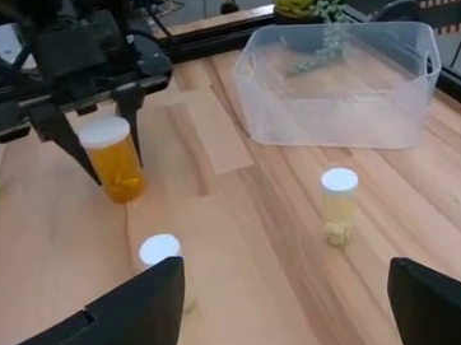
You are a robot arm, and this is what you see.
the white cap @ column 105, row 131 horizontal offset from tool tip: left 14.9 cm
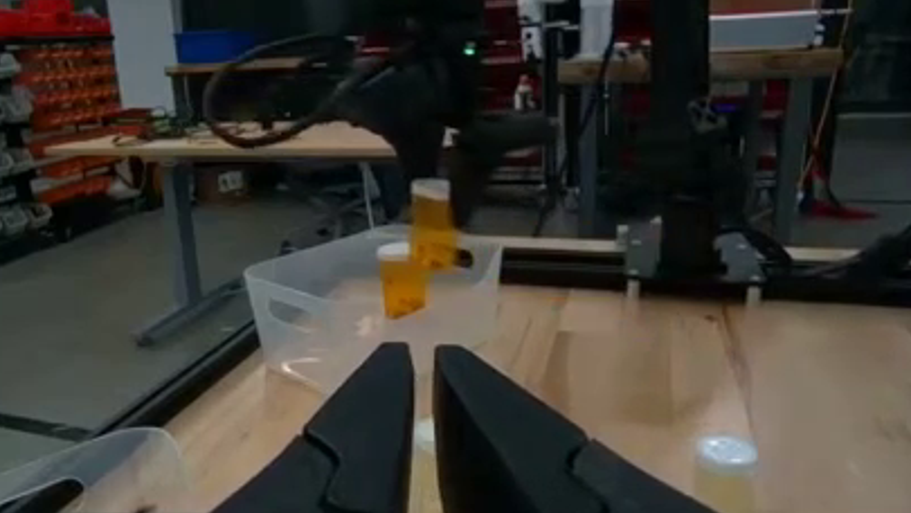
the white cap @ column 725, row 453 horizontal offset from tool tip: right 15.8 cm
